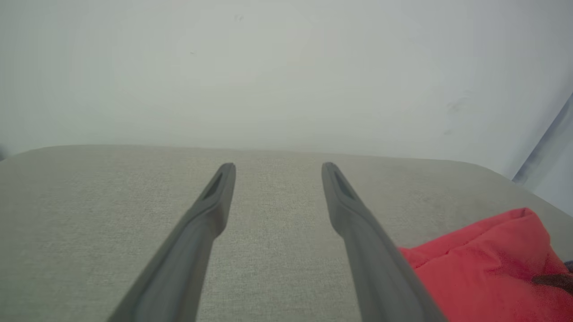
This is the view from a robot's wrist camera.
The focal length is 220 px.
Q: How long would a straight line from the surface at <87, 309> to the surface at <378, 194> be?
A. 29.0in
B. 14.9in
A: B
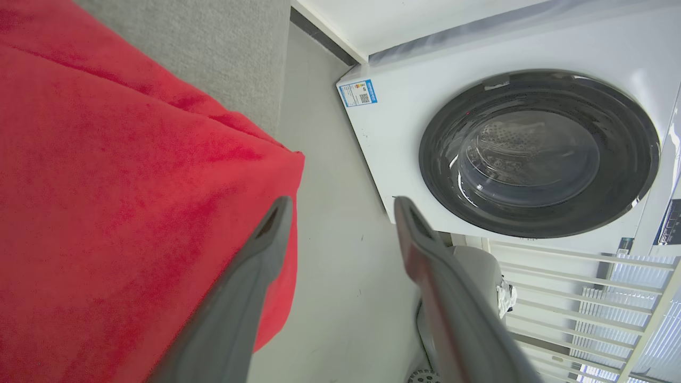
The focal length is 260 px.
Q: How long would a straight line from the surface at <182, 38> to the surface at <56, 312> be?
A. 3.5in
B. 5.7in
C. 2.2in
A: B
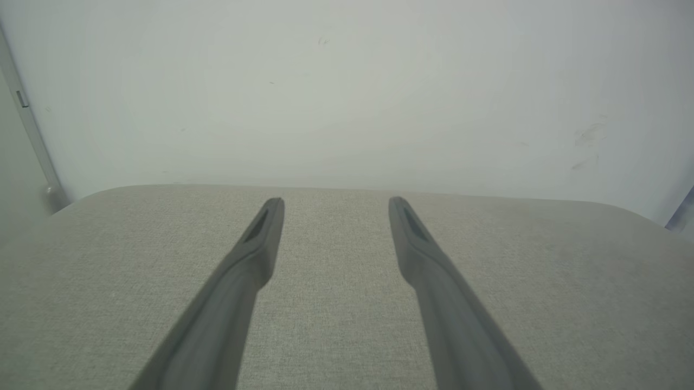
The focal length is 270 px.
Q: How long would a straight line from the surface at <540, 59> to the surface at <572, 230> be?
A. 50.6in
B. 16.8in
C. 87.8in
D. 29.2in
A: B
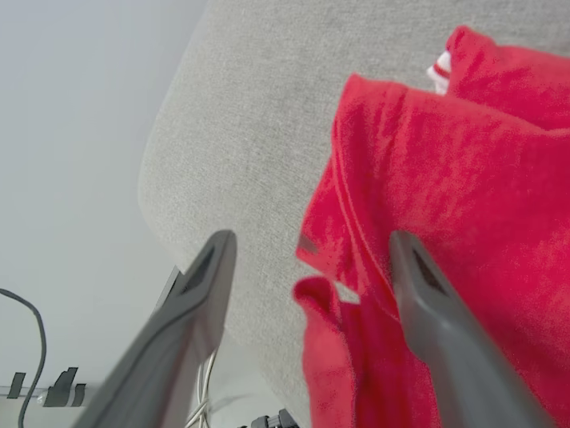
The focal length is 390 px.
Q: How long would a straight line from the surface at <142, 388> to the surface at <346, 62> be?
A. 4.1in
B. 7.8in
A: B
